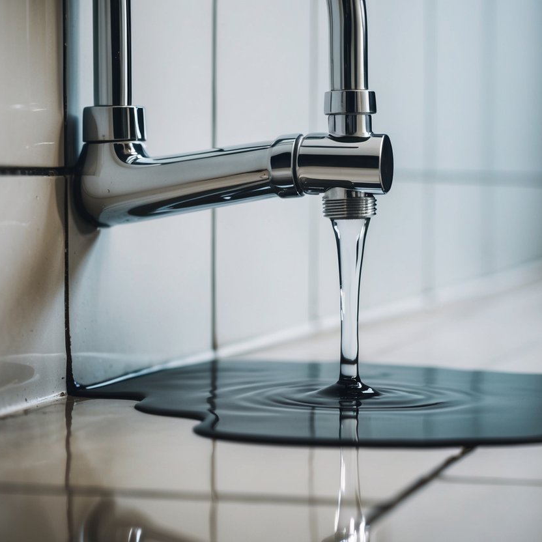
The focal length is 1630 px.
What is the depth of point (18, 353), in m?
0.848
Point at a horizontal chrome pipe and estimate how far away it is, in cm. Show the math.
Location: (225, 174)
Edges: (73, 188), (391, 159)
Size in pixels = sqrt((391 - 73)**2 + (188 - 159)**2) = 319 px
Actual size ~ 17.0 cm
Depth = focal length * actual size / size in pixels = 1630 * 17.0 / 319 = 86.9 cm
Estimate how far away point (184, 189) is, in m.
0.872
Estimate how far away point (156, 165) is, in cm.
87.4
